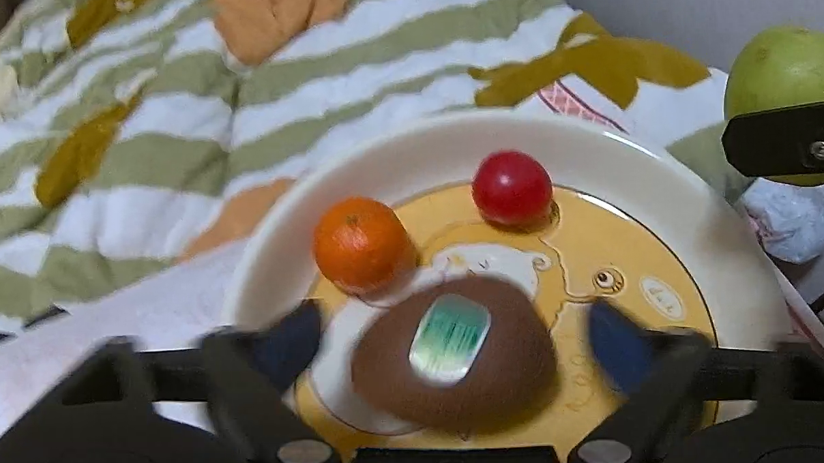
If this were one lens of a stereo pair, which would show the smaller disparity between left and right images: the small red fruit near (511, 186) or the brown kiwi?
The small red fruit.
Which way should the camera pan to push the cream plate near (626, 153) out of the frame as quickly as possible: right or left?
Left.
If this photo were printed on clear film and viewed from the front, would the small red fruit near (511, 186) be on the right or left of the orange mandarin near (359, 239)?
Right.
After exchanging the positions of the small red fruit near (511, 186) and the brown kiwi, would the camera see the brown kiwi as the more distant of the two?
Yes.
If the arm must stay on the far side of the orange mandarin near (359, 239) from the small red fruit near (511, 186), which side of the orange mandarin near (359, 239) should it be on, right or left?
Left.
